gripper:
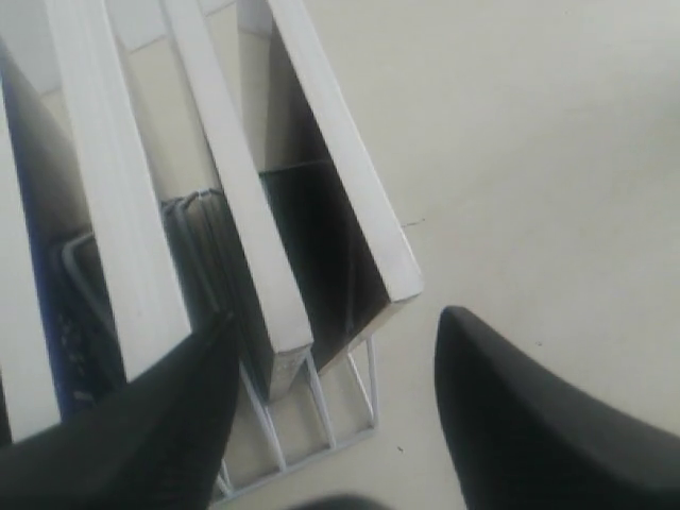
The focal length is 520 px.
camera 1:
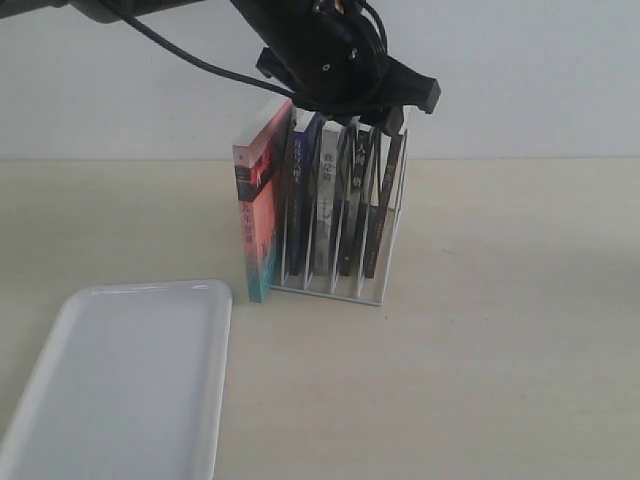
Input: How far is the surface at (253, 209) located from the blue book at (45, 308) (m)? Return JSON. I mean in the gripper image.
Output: {"result_m": 0.059}
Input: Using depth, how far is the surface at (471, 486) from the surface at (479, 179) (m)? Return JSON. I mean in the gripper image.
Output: {"result_m": 0.305}
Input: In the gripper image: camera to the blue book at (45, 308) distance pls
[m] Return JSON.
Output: {"result_m": 0.136}
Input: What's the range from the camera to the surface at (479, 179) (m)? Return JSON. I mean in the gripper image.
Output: {"result_m": 0.381}
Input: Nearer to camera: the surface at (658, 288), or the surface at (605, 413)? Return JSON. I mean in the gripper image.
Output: {"result": "surface at (605, 413)"}
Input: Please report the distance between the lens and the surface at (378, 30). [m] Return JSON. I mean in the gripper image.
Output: {"result_m": 0.422}
